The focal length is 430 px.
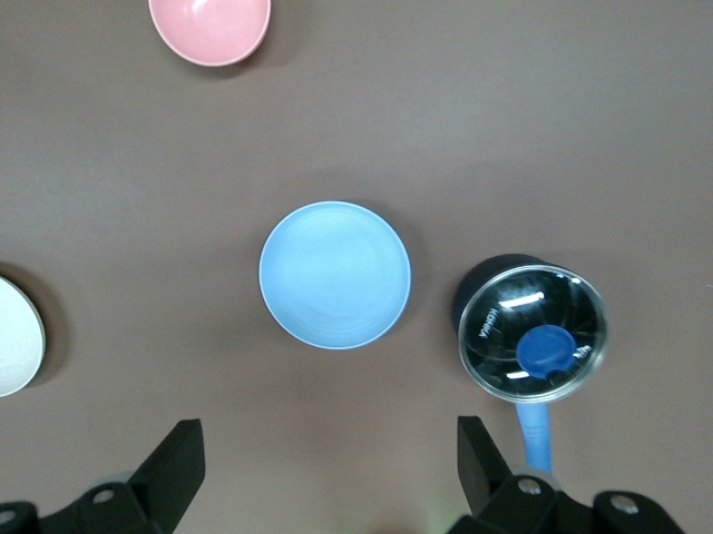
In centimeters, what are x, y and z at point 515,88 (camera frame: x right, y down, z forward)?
(18.9, -22.0, 52.1)

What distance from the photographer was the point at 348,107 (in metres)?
0.538

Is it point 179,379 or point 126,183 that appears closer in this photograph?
point 126,183

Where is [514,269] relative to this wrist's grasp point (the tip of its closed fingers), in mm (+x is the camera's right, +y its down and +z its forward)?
(188, -59, 329)

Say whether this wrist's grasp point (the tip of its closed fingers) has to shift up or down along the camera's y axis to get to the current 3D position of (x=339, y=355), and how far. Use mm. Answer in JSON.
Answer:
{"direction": "down", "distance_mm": 64}

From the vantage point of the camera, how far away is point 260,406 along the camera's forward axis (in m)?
0.637

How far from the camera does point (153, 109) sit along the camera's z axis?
0.553m

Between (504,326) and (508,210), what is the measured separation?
15.3 cm

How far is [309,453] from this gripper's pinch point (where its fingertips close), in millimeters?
537

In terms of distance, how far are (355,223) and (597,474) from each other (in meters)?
0.512

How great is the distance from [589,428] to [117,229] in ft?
2.372

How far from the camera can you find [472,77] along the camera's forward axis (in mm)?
521

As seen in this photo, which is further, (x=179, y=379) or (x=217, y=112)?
(x=179, y=379)

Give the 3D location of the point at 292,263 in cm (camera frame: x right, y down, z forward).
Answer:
(-9.0, -0.8, 58.2)

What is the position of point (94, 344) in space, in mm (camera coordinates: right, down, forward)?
(-391, 112, 631)

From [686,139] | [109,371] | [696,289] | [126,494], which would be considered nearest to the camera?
[126,494]

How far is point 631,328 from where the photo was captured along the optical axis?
1.893 ft

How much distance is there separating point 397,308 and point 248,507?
1.339ft

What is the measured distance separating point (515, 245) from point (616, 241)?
0.129 m

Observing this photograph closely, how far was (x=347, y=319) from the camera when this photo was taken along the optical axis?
59.6 cm

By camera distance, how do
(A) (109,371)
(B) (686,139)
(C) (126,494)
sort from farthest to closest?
1. (A) (109,371)
2. (B) (686,139)
3. (C) (126,494)

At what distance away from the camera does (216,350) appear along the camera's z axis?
622 millimetres

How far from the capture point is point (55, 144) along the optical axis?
570 mm

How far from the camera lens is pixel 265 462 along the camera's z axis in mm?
657

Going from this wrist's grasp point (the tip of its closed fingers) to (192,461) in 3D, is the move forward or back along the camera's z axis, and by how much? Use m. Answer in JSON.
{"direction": "back", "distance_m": 0.025}

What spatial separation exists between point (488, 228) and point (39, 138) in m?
0.607

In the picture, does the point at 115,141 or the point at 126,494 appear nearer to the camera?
the point at 126,494
